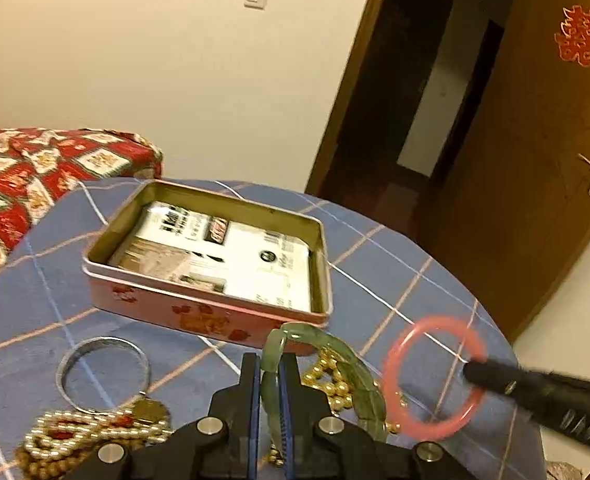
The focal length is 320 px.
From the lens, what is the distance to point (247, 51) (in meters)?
1.20

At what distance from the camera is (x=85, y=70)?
1.15 meters

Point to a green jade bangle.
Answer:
[359,379]

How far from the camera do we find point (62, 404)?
0.15m

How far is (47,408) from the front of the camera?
0.453 ft

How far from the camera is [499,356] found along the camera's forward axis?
0.30m

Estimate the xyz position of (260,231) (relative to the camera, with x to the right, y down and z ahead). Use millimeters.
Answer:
(-39, -10, 360)

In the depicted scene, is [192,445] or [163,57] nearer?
[192,445]

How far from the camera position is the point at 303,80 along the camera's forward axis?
1.28 m

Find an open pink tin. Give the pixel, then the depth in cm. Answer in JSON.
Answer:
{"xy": [204, 309], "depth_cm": 22.0}

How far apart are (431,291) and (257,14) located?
1292 millimetres

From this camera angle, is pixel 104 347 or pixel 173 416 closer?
pixel 173 416

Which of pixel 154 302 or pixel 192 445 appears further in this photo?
pixel 154 302

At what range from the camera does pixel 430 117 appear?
2877 millimetres

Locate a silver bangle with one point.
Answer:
(102,371)

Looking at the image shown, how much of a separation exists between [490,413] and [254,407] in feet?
0.92

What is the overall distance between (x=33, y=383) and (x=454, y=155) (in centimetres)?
356.1

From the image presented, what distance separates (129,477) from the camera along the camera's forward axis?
5.2 centimetres

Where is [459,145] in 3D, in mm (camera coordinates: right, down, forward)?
(1728, -1025, 2944)

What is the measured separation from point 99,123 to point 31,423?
62.65 inches
